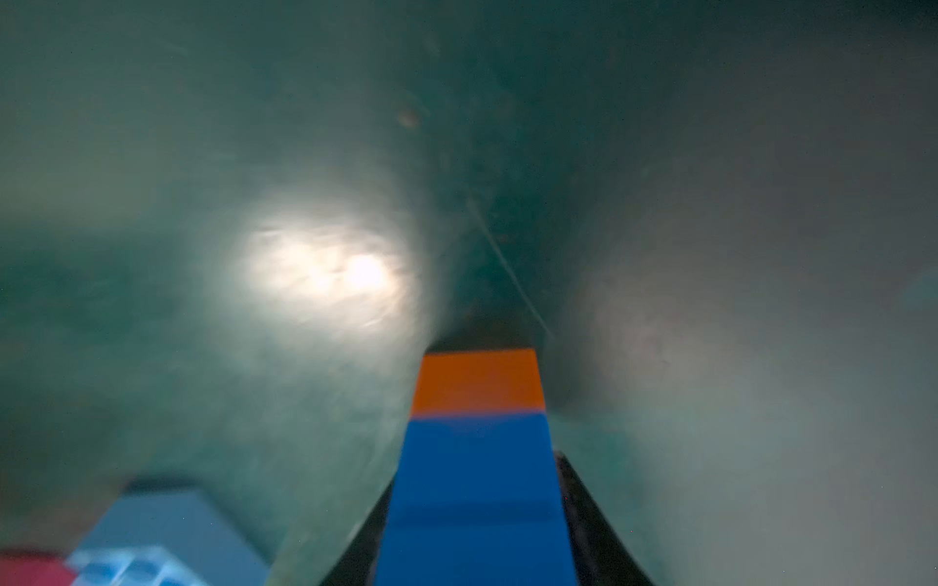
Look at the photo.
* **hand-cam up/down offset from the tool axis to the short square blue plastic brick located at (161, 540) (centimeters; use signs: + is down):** 3.8
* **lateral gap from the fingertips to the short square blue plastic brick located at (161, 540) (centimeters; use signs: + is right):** -11.2
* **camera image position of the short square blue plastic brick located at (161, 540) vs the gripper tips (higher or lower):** lower
